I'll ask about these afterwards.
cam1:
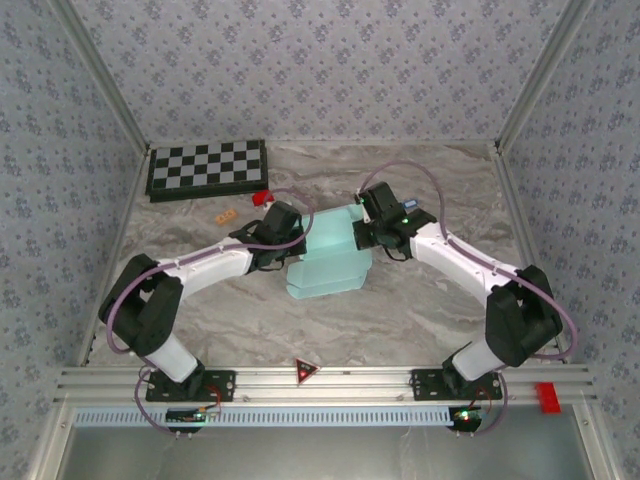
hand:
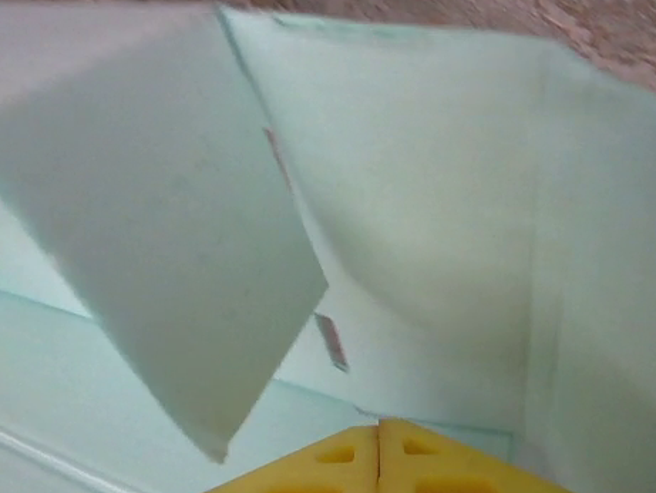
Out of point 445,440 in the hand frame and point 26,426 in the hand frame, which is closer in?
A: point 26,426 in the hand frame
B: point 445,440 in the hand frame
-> B
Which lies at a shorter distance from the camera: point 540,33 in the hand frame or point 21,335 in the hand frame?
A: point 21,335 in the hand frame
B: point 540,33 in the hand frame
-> A
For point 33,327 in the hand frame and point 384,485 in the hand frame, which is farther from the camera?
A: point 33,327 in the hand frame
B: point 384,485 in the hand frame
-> A
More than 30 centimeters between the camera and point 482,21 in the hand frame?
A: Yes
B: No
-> B
